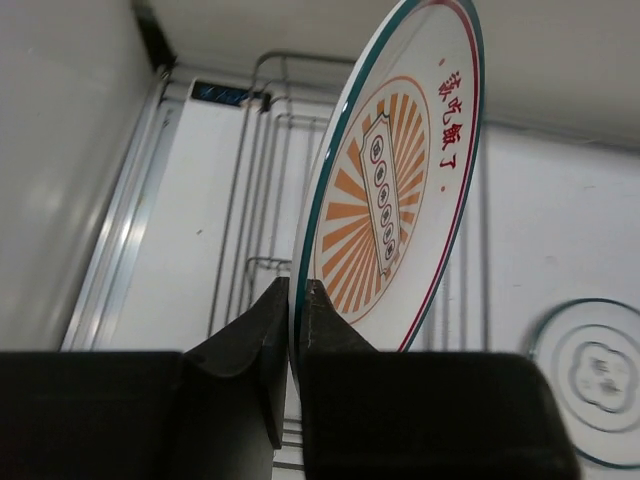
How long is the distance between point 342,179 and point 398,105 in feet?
0.161

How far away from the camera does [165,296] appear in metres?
0.461

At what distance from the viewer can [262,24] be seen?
47.3cm

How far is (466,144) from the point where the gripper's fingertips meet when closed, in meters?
0.139

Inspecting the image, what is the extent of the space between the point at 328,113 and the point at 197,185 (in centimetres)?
19.8

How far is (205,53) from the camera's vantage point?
0.536m

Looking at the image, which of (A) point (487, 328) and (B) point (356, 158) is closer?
(B) point (356, 158)

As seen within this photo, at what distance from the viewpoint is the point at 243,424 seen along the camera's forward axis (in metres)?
0.058

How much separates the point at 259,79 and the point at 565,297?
487 mm

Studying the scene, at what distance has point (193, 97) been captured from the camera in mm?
528

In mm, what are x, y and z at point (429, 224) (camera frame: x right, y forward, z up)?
(67, 224, 11)

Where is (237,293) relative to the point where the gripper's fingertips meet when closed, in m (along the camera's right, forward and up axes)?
(-0.083, 0.315, -0.042)

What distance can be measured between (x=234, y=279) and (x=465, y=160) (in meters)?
0.317

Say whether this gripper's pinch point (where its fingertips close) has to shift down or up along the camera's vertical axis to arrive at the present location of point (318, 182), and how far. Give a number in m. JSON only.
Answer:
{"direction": "up", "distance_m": 0.034}

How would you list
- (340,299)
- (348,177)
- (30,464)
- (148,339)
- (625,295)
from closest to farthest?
(30,464), (348,177), (340,299), (148,339), (625,295)

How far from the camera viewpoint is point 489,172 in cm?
51.8

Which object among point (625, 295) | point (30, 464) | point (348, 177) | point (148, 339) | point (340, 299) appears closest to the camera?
point (30, 464)

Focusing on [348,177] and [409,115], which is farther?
[409,115]

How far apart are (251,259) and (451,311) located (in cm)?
24.8

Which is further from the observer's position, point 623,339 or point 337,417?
point 623,339

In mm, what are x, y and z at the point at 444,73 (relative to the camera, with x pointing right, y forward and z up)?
(63, 186, 81)

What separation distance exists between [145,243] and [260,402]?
17.78 inches

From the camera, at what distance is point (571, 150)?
53.2 cm

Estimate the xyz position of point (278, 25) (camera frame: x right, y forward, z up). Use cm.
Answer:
(-4.1, 47.0, 26.3)

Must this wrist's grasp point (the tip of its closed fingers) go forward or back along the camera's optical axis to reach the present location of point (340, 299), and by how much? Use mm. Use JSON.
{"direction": "forward", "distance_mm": 26}

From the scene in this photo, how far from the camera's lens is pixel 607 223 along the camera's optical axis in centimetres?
50.8

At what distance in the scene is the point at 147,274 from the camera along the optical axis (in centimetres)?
46.7
